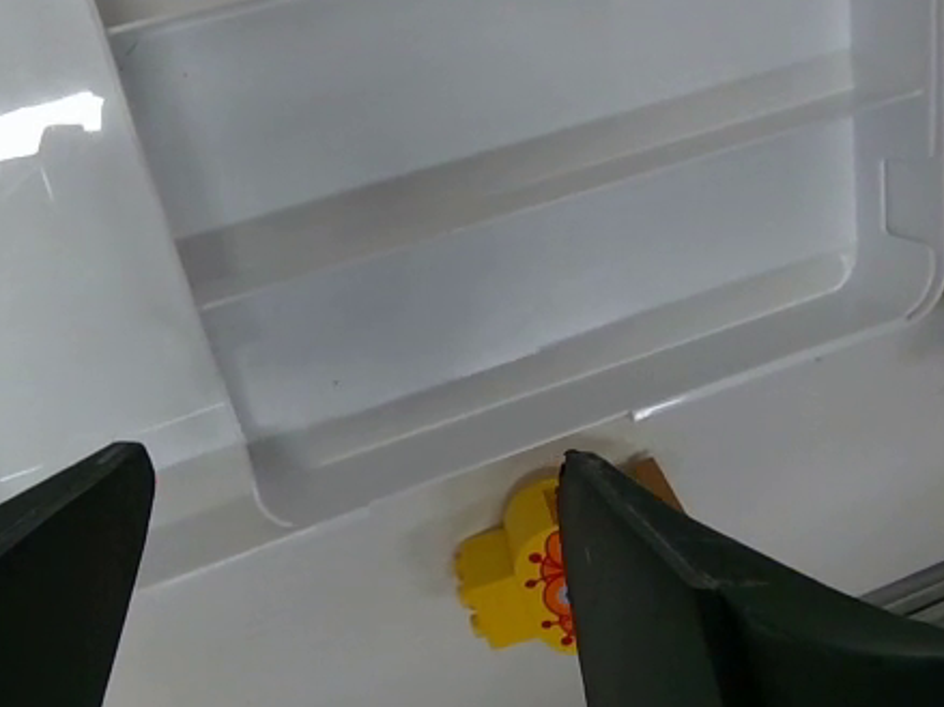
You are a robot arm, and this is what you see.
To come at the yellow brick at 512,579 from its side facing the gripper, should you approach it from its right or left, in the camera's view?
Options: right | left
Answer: left
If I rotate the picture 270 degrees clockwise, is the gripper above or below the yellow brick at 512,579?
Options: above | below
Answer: below
